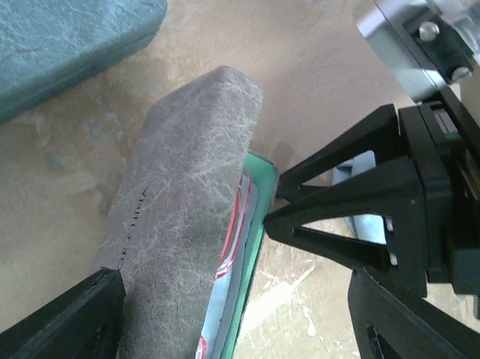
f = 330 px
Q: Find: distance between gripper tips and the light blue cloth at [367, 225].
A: About 160 millimeters from the light blue cloth at [367, 225].
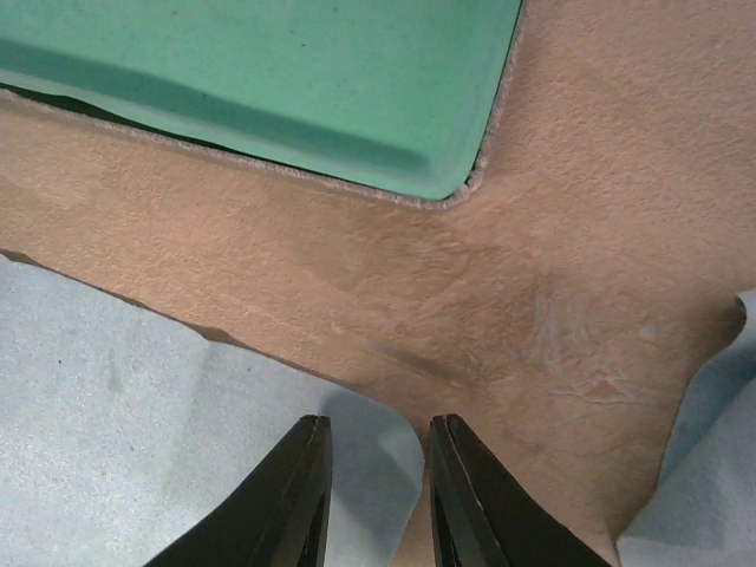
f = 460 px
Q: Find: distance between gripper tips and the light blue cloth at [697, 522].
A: About 59 millimeters from the light blue cloth at [697, 522].
